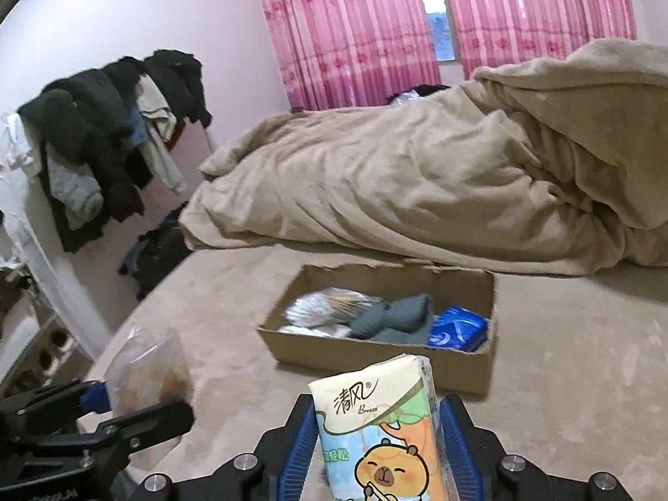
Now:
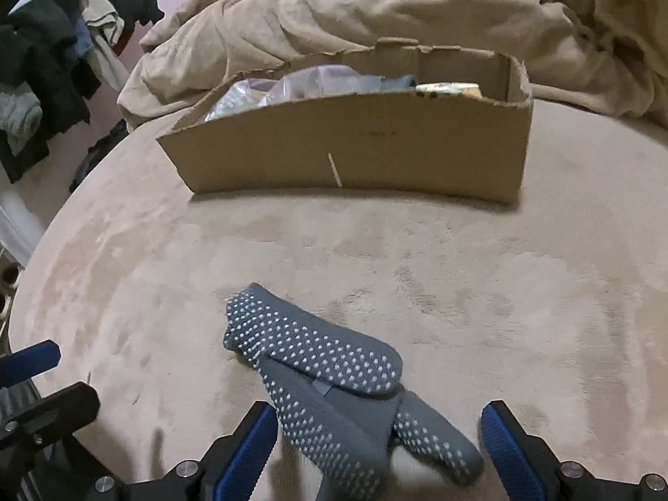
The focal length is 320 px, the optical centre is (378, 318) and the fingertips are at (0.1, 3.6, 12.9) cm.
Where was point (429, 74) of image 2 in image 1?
[440, 287]
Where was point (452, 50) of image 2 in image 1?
[456, 270]
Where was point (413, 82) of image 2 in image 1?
[427, 302]
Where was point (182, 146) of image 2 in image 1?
[273, 338]
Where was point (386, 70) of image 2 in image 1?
[411, 284]
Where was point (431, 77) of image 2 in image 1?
[441, 291]
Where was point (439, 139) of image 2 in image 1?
[438, 368]
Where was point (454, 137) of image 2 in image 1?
[447, 368]
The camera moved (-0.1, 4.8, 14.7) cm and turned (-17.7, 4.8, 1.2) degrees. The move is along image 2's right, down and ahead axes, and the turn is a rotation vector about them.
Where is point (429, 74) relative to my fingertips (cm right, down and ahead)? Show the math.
In image 1: (440, 287)
Lens distortion: too large to triangulate
Depth by eye ≈ 19.9 cm
Right of the camera ≈ 4.1 cm
Down from the camera ≈ -19.6 cm
From the fingertips = (right, down, depth) − fingertips = (4.1, -19.6, 19.9) − (0.1, 3.6, 12.9) = (4.0, -23.2, 7.0) cm
Between the fingers? no
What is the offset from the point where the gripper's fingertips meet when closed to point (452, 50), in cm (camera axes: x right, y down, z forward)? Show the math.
In image 1: (456, 270)
Lens distortion: too large to triangulate
Depth by eye ≈ 17.8 cm
Right of the camera ≈ 5.7 cm
Down from the camera ≈ -20.8 cm
From the fingertips = (right, down, depth) − fingertips = (5.7, -20.8, 17.8) − (0.1, 3.6, 12.9) = (5.6, -24.4, 4.9) cm
Between the fingers? no
